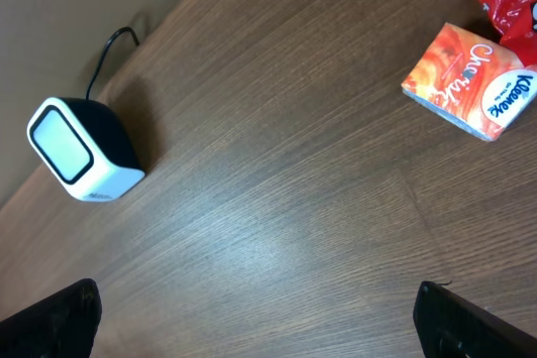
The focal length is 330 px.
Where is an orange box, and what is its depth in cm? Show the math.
Pixel: (469, 81)
Opposite edges: (426, 51), (522, 108)
Span in the image = sqrt((522 - 426)^2 + (108 - 51)^2) = 112 px
True span: about 7.1 cm
Depth = focal length * true span / span in the image = 330 * 7.1 / 112 = 20.9 cm
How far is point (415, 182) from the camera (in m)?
0.264
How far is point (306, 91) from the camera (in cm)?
30.5
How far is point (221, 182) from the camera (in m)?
0.361
